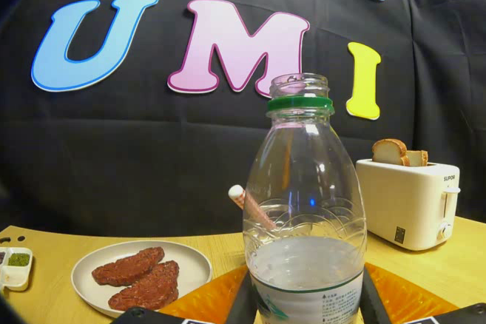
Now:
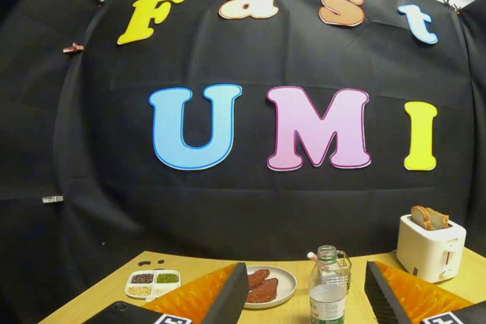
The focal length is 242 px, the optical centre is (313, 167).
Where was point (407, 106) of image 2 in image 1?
[351, 45]
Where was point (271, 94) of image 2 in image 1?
[193, 4]
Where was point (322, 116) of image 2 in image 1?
[251, 33]
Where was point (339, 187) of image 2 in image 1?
[265, 125]
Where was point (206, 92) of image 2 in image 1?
[116, 2]
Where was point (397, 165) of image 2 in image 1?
[338, 107]
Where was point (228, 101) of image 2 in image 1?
[137, 10]
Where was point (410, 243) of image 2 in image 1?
[384, 193]
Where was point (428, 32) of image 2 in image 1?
out of view
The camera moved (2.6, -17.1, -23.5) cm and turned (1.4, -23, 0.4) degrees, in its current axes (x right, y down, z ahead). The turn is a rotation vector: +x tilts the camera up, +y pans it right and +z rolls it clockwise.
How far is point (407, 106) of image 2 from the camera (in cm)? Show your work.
Match in image 1: (351, 45)
Lens distortion: too large to triangulate
Depth ≈ 83.6 cm
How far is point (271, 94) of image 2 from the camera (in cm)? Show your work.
Match in image 1: (193, 4)
Lens distortion: too large to triangulate
Depth ≈ 73.2 cm
